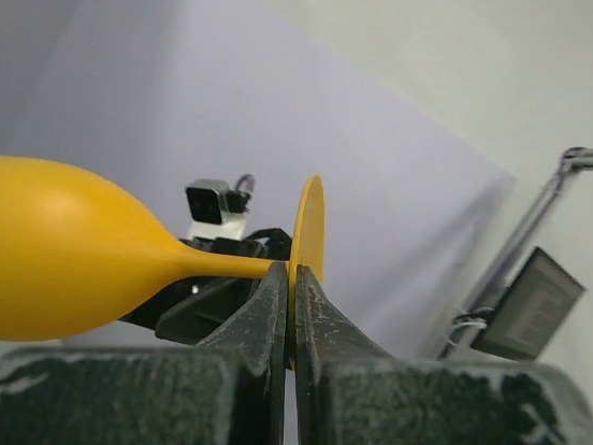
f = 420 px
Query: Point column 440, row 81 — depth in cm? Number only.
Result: 91.8
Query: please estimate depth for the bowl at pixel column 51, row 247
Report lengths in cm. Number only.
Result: 13.5
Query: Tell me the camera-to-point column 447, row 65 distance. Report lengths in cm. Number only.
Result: 91.6
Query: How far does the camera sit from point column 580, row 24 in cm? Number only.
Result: 93.6
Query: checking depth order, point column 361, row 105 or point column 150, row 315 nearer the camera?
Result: point column 150, row 315
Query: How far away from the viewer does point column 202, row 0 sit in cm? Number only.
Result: 86.9
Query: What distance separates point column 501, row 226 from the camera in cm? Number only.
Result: 94.8
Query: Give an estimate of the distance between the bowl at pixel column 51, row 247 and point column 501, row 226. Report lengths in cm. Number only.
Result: 97.7
